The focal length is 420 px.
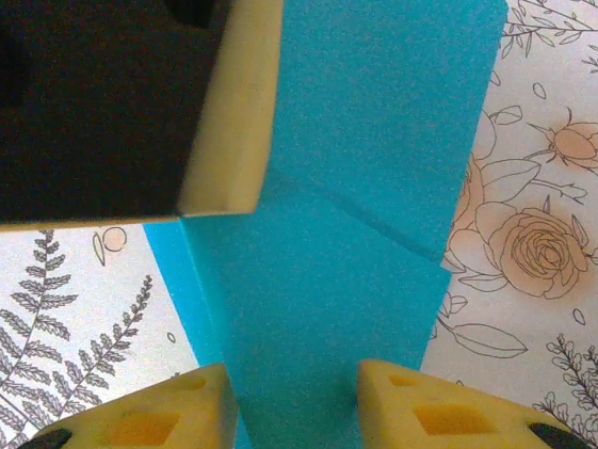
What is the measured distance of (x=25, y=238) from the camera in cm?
12.0

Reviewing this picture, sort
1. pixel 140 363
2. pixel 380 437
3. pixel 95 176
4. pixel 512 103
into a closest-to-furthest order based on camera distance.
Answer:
pixel 95 176, pixel 380 437, pixel 140 363, pixel 512 103

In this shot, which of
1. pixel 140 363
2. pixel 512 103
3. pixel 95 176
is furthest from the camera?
pixel 512 103

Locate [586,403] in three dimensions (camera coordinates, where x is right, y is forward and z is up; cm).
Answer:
(7.8, 11.2, -4.8)

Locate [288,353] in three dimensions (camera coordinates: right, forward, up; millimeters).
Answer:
(-2, 85, -26)

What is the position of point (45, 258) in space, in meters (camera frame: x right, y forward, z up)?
(-0.074, 0.120, -0.010)

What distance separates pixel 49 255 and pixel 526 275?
5.47 inches

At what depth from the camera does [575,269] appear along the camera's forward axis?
122mm

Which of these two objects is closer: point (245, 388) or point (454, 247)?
point (245, 388)

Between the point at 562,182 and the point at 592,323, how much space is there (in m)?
0.042

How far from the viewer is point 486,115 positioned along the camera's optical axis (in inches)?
5.25

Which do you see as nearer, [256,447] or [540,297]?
[256,447]

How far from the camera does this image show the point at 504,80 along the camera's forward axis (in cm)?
13.7

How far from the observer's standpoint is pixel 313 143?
3.57 inches

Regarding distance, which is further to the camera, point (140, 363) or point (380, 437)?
point (140, 363)

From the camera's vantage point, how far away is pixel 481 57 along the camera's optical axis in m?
0.132

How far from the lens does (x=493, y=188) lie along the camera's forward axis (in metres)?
0.127

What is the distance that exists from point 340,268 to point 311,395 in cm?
2.8

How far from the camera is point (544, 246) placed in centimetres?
12.3

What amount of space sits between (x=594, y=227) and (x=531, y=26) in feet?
0.235

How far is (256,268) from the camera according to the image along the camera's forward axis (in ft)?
0.254

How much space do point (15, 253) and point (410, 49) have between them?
125 millimetres

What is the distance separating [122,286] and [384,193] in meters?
0.078
